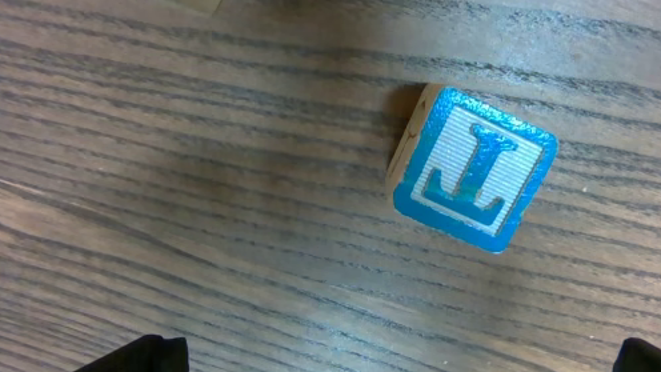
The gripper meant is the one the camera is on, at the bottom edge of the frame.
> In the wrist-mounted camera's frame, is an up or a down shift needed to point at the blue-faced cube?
up
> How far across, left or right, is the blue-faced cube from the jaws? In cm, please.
right by 2.0 cm
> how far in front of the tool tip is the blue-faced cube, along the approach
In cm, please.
about 1.9 cm
